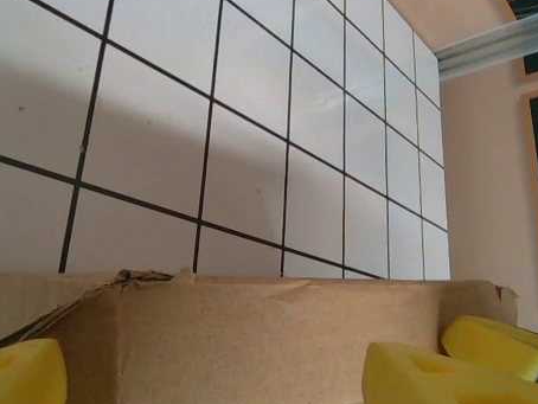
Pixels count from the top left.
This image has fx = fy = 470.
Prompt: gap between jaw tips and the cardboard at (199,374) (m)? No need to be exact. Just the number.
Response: 0.03

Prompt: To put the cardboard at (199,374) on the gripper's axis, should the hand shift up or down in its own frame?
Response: down

